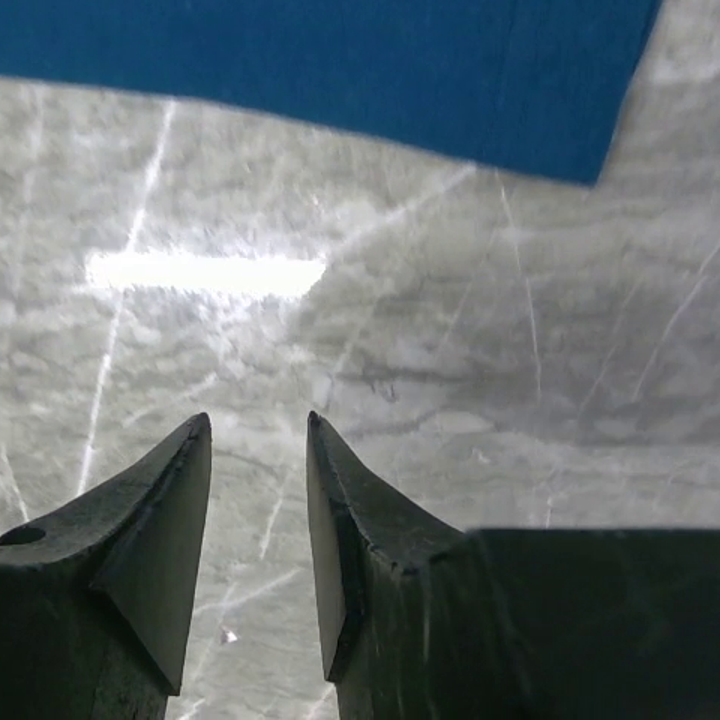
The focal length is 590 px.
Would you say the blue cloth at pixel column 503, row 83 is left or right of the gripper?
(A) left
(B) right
(B)
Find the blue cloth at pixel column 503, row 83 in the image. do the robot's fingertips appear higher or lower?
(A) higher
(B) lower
(B)
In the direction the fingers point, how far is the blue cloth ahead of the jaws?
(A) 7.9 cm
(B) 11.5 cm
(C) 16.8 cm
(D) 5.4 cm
(D)
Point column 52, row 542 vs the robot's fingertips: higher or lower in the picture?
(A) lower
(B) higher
(A)
